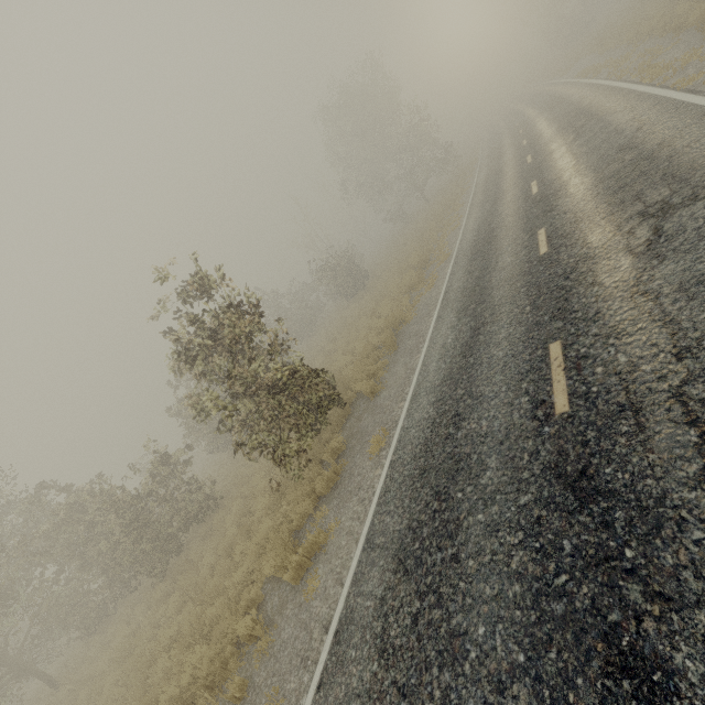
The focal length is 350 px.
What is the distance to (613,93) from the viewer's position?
13.3 meters

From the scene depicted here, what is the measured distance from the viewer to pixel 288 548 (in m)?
7.44

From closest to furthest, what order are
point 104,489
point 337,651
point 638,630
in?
point 638,630 → point 337,651 → point 104,489

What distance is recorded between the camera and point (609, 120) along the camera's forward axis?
1120 centimetres

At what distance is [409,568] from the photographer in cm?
468

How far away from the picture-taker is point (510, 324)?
6.99 m

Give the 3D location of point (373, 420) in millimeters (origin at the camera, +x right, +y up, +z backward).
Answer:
(585, -1844, -9594)

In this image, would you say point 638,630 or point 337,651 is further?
point 337,651

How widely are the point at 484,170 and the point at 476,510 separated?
84.7 ft

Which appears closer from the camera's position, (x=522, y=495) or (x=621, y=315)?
(x=522, y=495)

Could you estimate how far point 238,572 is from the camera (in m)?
8.82

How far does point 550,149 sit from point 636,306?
12.7 m

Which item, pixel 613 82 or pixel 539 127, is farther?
pixel 539 127

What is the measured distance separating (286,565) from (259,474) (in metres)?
6.45

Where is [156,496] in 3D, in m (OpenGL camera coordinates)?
(-7.54, -5.55, -13.60)

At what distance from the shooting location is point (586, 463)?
3.76 meters

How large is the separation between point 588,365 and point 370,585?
4308mm

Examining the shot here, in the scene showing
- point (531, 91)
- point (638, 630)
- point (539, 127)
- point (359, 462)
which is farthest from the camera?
point (531, 91)

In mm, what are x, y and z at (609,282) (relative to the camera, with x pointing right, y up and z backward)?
(4056, 1103, -5559)

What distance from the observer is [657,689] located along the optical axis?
2.31m
